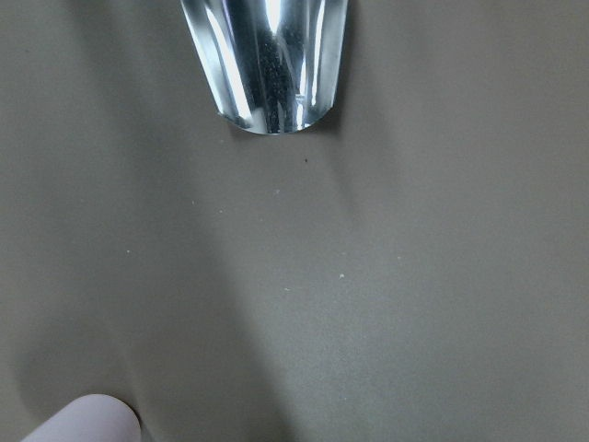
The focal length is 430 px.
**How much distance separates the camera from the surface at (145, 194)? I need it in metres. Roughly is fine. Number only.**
0.28

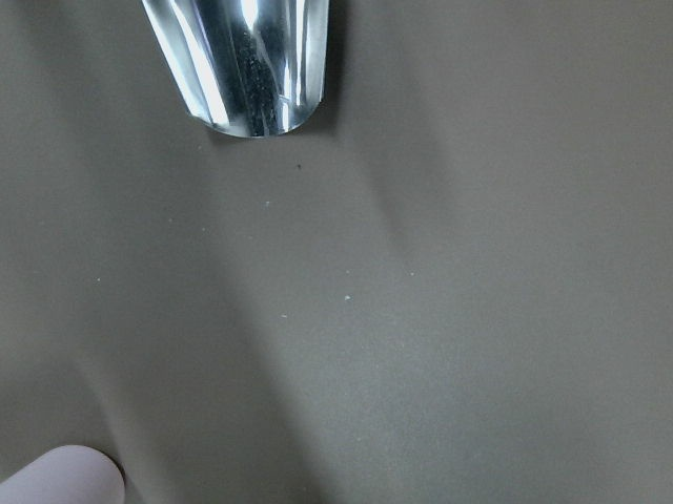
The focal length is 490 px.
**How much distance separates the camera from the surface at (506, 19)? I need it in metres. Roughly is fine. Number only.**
0.26

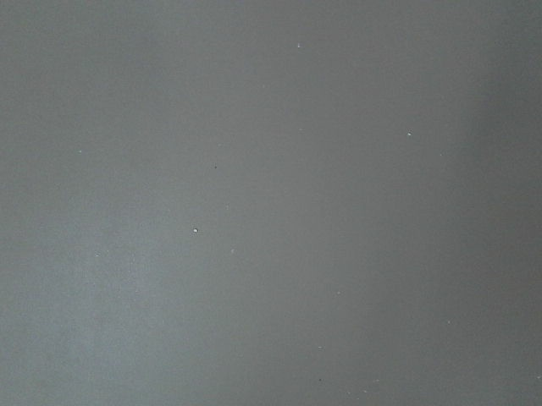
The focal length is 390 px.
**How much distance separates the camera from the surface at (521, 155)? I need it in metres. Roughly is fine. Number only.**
0.32

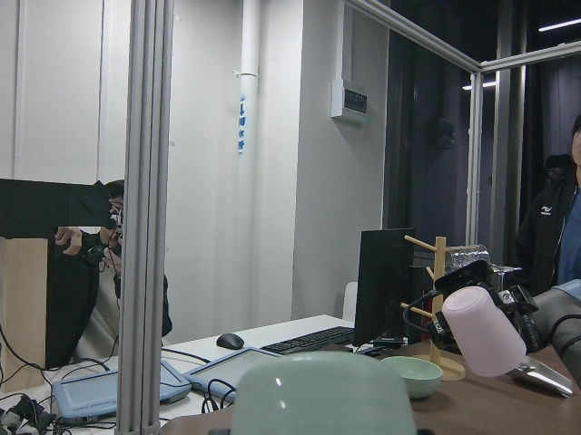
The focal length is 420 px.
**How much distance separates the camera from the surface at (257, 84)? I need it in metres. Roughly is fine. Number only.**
2.85

